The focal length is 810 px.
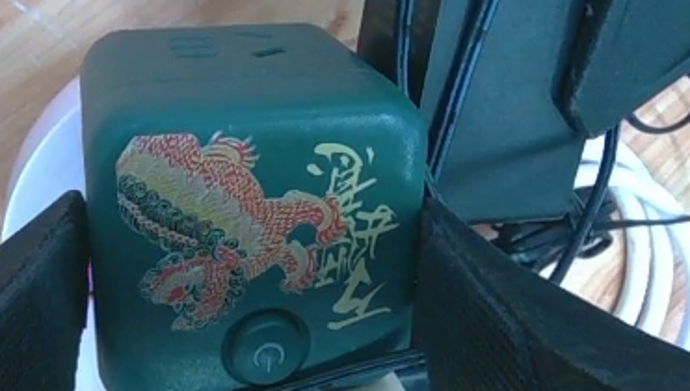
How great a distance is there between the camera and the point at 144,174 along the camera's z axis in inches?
4.84

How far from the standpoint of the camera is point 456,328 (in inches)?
4.38

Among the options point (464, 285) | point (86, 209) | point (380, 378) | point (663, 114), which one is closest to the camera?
point (464, 285)

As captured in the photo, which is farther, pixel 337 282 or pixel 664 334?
pixel 664 334

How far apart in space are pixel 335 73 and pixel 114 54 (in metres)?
0.04

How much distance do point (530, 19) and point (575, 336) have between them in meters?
0.08

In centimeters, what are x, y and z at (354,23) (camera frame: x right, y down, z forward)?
(0.2, -5.3, 24.5)

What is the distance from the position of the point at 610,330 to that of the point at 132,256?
71mm

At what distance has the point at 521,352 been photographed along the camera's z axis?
0.09 metres

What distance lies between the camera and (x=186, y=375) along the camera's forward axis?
13.4 cm

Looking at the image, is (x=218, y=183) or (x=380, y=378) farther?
(x=380, y=378)

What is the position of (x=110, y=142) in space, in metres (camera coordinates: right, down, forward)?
(-0.036, -0.008, 0.121)

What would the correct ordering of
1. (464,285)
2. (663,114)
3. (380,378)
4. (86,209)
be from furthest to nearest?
(663,114)
(380,378)
(86,209)
(464,285)

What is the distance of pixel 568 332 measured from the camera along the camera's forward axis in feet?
0.29

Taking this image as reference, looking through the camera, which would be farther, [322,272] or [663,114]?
[663,114]

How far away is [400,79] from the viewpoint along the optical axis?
15.3 centimetres

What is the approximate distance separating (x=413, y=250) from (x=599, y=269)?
0.16 meters

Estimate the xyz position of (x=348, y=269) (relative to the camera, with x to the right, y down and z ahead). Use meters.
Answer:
(0.000, 0.012, 0.137)

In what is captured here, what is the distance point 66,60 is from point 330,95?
113 mm

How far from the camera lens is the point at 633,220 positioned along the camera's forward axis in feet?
0.94

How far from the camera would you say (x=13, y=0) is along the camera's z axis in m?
0.21

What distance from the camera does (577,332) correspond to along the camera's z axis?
0.291 feet

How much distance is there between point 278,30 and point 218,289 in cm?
6.5
